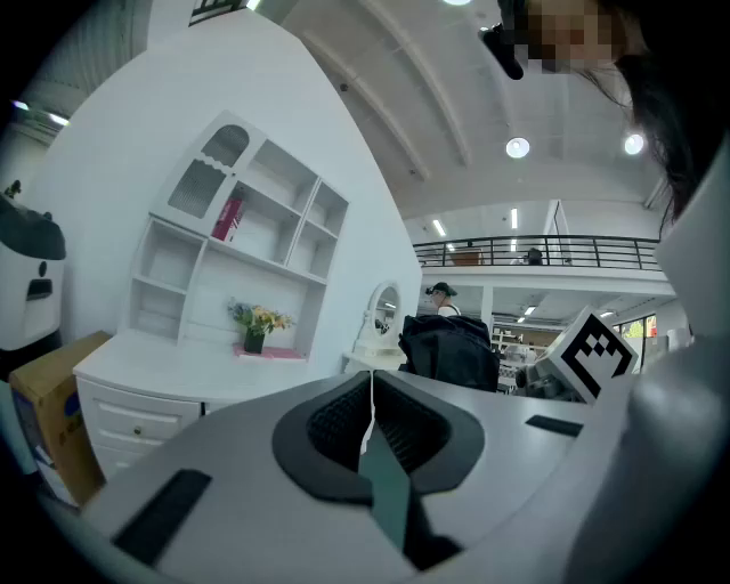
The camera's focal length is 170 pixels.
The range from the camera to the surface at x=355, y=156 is 1.53 meters.
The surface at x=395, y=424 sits 0.08 meters from the camera.
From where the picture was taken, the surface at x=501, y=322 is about 5.12 meters away.
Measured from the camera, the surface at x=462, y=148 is 4.03 meters away.
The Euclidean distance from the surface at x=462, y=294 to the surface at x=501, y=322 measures 2.21 meters.
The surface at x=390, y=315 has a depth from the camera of 2.18 meters.
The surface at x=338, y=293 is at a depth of 1.46 meters.
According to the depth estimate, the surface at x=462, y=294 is 4.69 meters from the camera.
